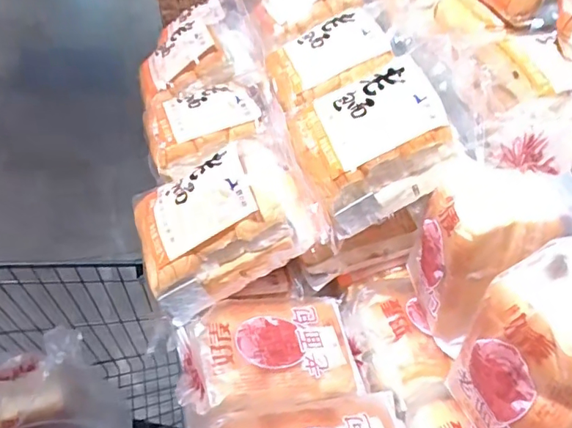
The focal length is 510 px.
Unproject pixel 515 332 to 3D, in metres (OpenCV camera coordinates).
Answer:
(0.187, 0.097, 0.413)

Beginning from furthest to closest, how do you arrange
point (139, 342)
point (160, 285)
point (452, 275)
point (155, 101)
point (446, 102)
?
1. point (139, 342)
2. point (155, 101)
3. point (446, 102)
4. point (160, 285)
5. point (452, 275)

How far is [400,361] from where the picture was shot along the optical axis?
22.10 inches

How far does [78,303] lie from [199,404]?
528mm

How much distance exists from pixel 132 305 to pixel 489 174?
699 mm

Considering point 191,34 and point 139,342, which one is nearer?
point 191,34

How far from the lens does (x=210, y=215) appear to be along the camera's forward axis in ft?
1.825

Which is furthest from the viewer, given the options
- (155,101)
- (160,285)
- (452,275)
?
(155,101)

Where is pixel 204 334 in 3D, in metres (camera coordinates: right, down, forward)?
(-0.088, 0.130, 0.547)

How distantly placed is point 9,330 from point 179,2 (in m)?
0.919

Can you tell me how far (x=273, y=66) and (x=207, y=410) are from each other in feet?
1.541

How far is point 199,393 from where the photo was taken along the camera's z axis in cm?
51.7

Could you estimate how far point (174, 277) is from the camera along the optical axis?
1.877ft

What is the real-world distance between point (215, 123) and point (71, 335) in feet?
1.535

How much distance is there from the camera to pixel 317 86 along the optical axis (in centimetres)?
67.3

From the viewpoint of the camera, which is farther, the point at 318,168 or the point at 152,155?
the point at 152,155

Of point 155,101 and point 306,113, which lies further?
point 155,101

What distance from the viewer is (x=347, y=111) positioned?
57.1 centimetres

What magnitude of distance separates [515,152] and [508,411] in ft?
0.817

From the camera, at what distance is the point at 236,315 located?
1.914 ft

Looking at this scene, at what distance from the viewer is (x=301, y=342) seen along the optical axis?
22.28 inches

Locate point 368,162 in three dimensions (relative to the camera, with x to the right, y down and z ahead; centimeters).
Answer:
(8.7, -5.5, 53.3)

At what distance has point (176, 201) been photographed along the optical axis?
57.3 cm
